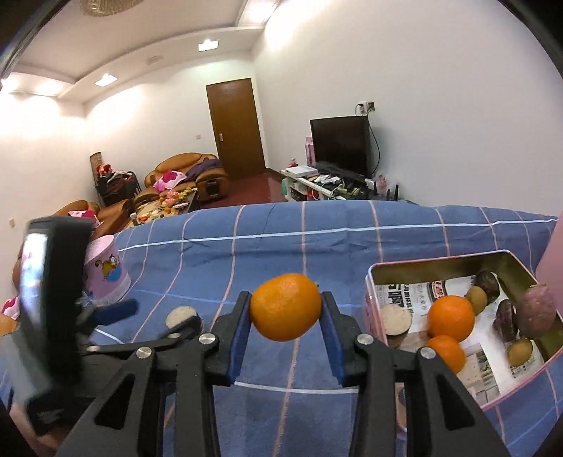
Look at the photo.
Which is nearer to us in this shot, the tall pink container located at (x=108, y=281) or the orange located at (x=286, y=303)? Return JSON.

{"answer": "orange"}

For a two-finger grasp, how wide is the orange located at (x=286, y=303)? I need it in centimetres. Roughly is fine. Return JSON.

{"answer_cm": 4}

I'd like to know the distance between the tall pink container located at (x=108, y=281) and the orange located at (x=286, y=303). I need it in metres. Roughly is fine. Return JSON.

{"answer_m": 0.29}

